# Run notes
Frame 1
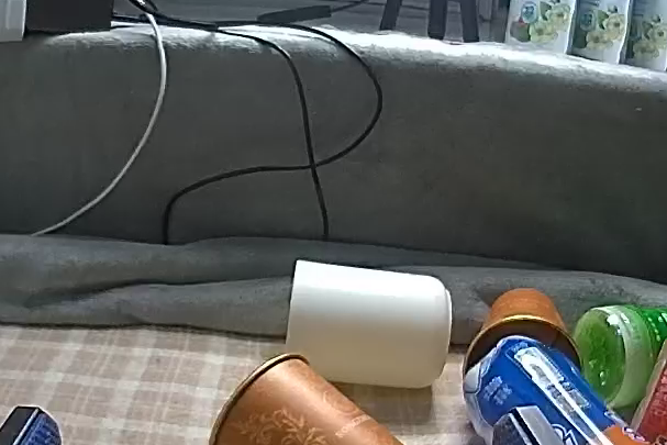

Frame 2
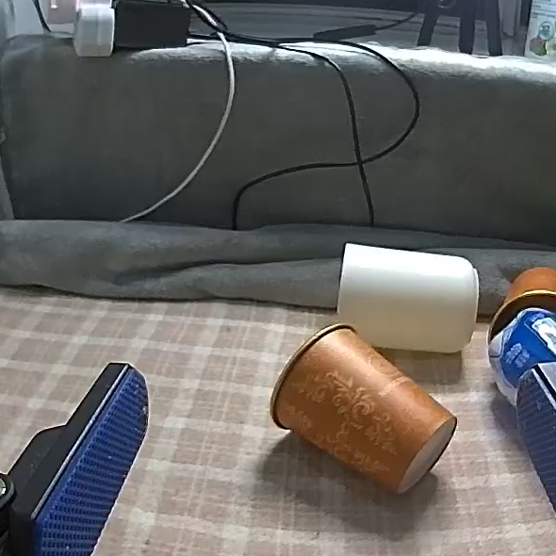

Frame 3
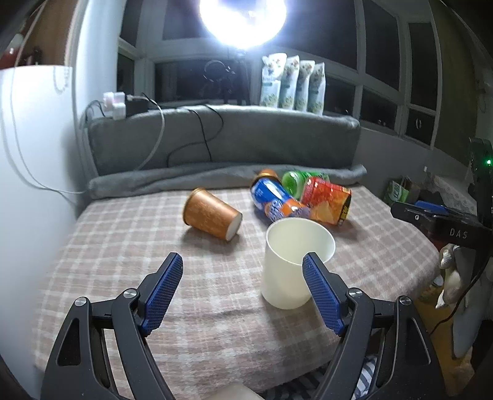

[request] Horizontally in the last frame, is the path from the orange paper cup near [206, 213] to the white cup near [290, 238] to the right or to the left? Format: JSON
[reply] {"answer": "right"}
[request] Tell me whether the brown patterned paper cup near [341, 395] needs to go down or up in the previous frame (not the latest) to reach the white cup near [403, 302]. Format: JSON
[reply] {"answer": "up"}
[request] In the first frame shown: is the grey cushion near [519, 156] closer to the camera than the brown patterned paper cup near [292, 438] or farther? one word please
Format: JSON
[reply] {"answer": "farther"}
